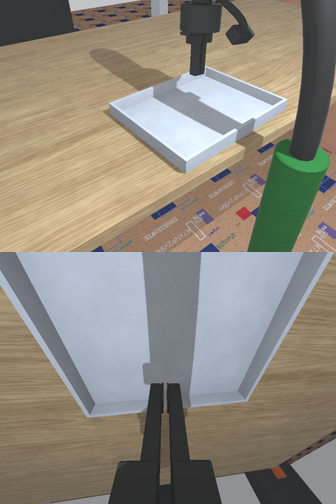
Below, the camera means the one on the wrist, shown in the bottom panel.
### Could you figure out which of the tray at (159, 319) and the spot at (195, 377) is farther away?
the spot at (195, 377)

### Tell me whether the spot at (189, 302) is closer to the camera than the spot at (282, 370). (Y/N)
Y

### What is the distance between the camera and the spot at (294, 450)? Report lengths in cm.
58.2 cm

### Length of the straight line joining the tray at (159, 319) and the spot at (268, 295)? Report lengths in cm.
14.9 cm

### Find the depth of the spot at (162, 265). Report lengths in cm.
12.5 cm

### Next, the distance between the spot at (195, 377) and the spot at (294, 450). Report lengths in cm.
77.2 cm

